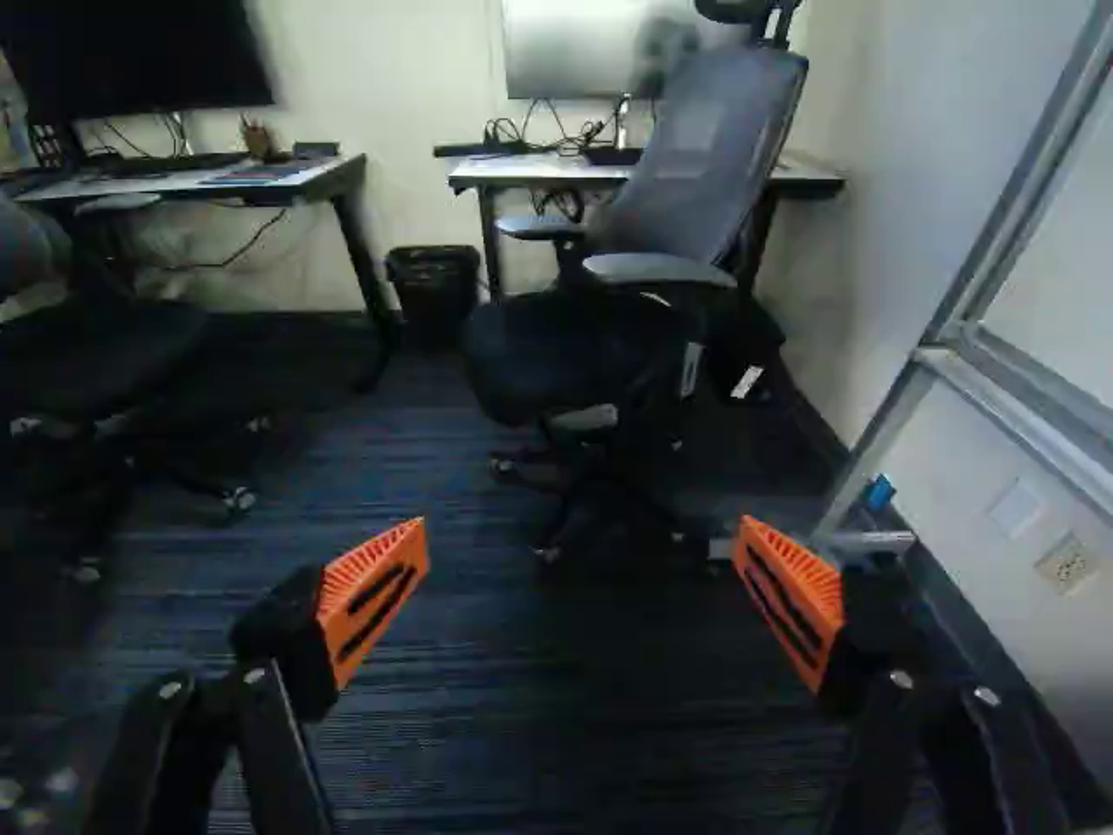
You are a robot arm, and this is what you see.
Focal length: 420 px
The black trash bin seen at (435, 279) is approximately 33 cm in width.
